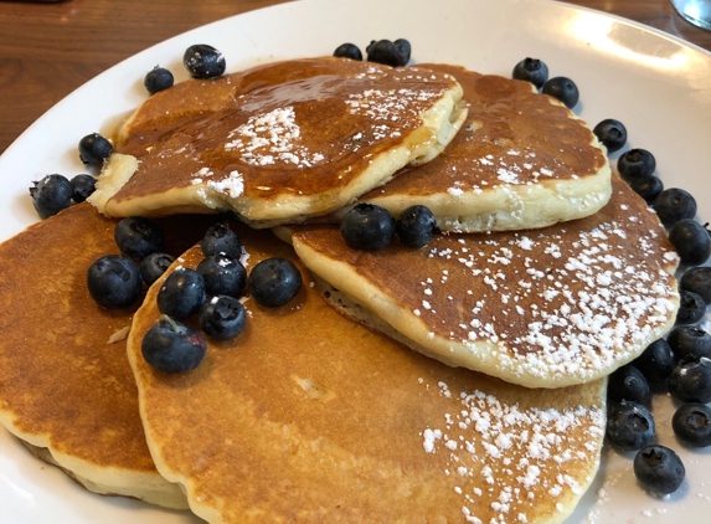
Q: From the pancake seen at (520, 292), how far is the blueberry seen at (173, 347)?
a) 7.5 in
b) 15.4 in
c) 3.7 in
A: c
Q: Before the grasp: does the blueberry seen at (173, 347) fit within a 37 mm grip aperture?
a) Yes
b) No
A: a
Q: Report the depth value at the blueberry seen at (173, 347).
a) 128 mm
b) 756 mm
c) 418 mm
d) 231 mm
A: d
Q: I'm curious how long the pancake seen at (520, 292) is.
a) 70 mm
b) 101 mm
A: b
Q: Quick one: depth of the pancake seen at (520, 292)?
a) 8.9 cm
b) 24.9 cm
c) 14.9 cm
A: b
